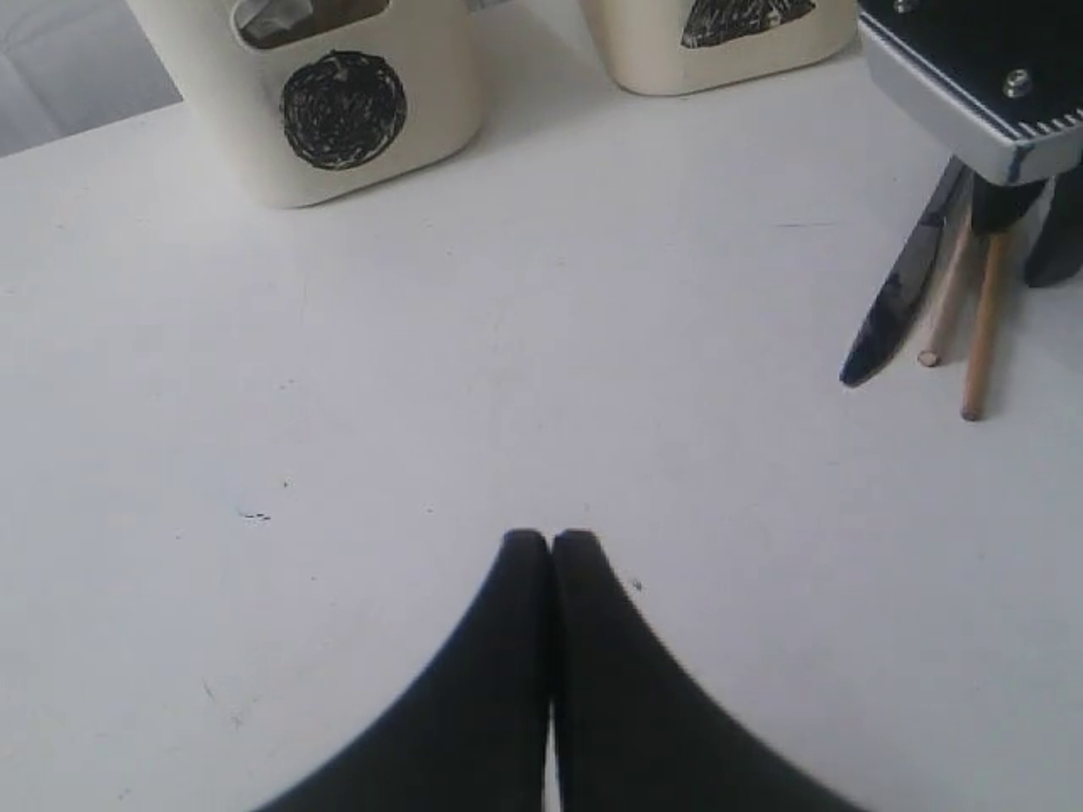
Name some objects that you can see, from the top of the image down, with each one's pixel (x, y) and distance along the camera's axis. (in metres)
1. wooden stick: [950, 300]; 0.336 m
2. black knife: [897, 305]; 0.337 m
3. wooden stick: [978, 374]; 0.304 m

